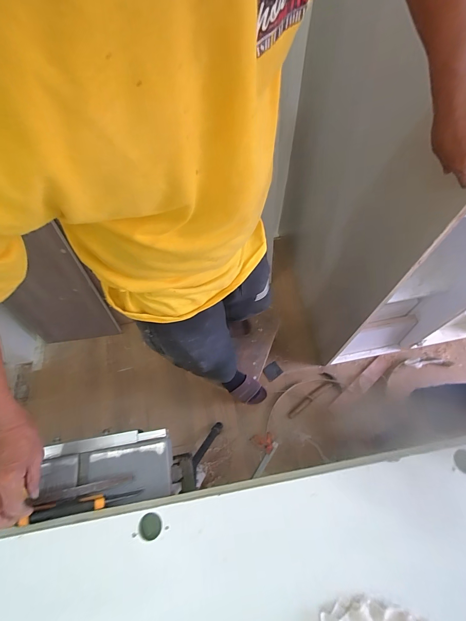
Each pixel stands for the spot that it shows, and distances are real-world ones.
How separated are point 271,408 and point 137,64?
4.364 feet

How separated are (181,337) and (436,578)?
0.508 metres

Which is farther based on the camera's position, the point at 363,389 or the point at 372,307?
the point at 363,389

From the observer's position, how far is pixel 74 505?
462 millimetres

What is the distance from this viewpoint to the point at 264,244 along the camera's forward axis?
22.73 inches

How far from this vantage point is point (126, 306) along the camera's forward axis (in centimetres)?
48.2

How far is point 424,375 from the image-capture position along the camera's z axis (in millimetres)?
1428

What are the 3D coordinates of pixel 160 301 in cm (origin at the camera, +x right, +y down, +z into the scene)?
(-11.8, -1.5, 47.6)

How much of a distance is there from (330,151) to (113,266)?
4.243ft

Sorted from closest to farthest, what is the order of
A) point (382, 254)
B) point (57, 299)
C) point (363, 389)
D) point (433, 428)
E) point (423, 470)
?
point (423, 470)
point (382, 254)
point (433, 428)
point (57, 299)
point (363, 389)

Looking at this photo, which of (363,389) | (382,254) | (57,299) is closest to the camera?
(382,254)

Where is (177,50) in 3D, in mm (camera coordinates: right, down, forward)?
(-32, -151, 170)

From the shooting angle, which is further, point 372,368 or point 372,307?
point 372,368

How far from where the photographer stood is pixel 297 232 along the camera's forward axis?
4.980ft

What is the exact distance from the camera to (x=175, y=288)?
0.459 metres

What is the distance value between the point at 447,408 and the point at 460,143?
100.1 centimetres

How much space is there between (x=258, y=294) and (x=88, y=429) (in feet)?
3.285

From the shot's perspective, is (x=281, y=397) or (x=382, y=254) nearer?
(x=382, y=254)

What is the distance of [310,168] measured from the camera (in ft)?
4.603

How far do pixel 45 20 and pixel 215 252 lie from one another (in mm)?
274

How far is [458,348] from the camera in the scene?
139.2 cm

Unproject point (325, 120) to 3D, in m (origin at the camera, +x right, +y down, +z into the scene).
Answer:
(0.408, -0.839, 1.291)

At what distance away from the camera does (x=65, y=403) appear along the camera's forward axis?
4.102 feet
